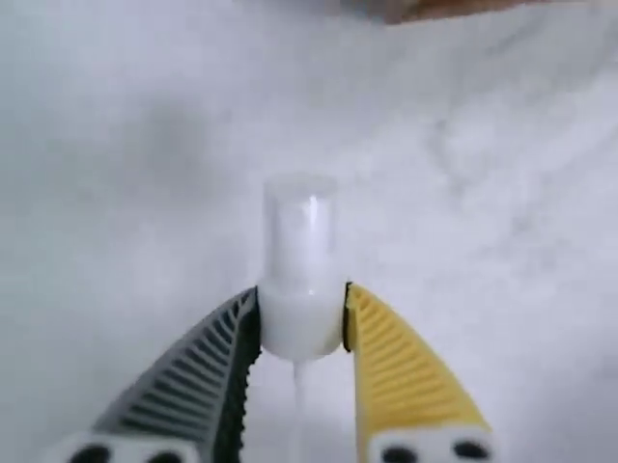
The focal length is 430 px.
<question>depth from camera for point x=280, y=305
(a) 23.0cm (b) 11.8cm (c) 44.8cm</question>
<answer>b</answer>
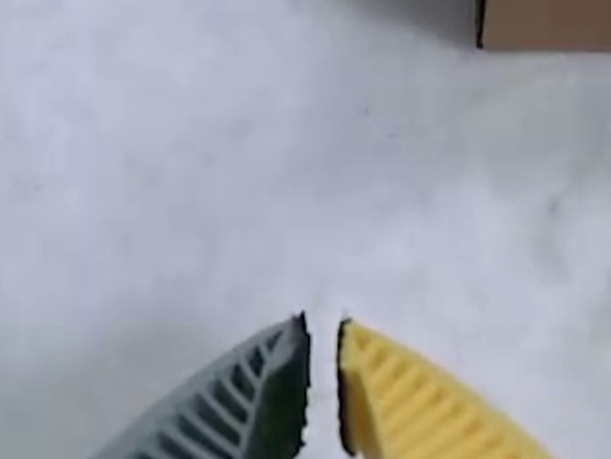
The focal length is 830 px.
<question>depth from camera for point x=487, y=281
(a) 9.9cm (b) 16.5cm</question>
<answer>b</answer>
